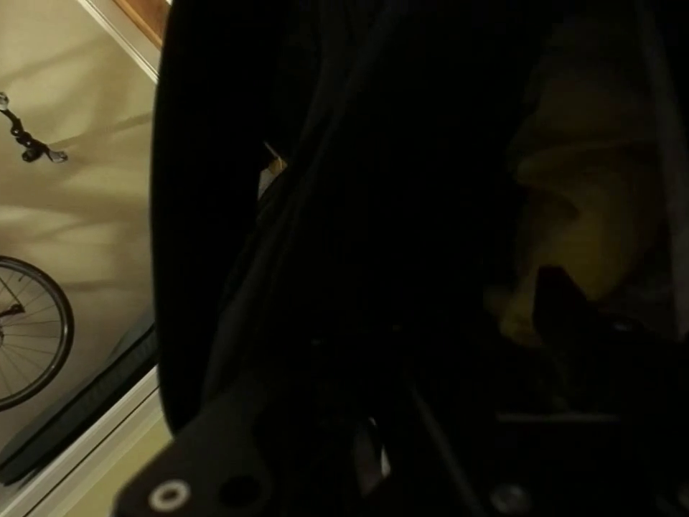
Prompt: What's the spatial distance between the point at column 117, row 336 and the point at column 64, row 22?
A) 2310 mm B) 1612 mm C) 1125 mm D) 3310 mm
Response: B) 1612 mm

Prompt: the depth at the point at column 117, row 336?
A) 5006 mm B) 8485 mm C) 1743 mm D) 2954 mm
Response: D) 2954 mm

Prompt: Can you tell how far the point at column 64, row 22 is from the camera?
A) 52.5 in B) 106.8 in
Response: B) 106.8 in

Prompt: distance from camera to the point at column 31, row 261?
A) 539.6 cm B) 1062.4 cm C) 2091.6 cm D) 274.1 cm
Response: D) 274.1 cm

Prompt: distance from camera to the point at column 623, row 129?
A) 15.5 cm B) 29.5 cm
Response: A) 15.5 cm

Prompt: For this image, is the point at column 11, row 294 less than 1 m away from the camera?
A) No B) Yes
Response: A) No

